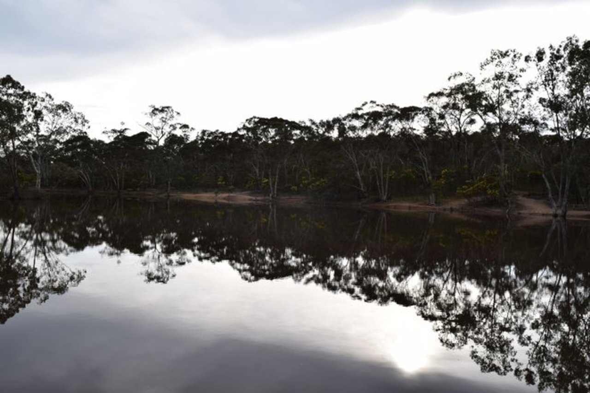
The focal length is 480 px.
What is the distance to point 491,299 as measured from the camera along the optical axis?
9.95 meters

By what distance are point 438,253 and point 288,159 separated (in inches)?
2183

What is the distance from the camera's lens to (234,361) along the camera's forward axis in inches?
231

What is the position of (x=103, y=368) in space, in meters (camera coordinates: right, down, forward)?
(-2.21, 1.99, 5.53)

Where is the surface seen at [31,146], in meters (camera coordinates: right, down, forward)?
(-35.81, -6.77, 65.06)

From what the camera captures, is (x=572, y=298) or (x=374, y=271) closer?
(x=572, y=298)

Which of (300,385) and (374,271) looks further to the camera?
(374,271)

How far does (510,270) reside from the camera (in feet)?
44.6

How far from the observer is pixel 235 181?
7906 centimetres

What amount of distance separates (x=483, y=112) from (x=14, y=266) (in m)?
39.6

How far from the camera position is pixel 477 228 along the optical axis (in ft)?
87.6

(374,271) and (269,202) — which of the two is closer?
(374,271)

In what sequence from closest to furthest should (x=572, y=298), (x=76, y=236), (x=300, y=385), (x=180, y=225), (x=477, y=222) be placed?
(x=300, y=385) → (x=572, y=298) → (x=76, y=236) → (x=180, y=225) → (x=477, y=222)

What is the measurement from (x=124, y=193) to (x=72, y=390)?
7519 cm

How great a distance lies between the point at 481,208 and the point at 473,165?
11.3 m

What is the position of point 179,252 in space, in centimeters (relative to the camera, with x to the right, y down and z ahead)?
(-375, 182, 1561)

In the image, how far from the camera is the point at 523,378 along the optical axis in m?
5.83

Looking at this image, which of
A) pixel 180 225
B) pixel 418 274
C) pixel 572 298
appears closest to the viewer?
pixel 572 298

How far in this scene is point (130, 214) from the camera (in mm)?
32125

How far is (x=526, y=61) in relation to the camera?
1447 inches

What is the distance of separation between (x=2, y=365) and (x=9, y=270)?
6613mm

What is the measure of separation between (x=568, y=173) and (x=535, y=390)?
112 feet

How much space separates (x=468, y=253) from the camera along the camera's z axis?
16.4 metres
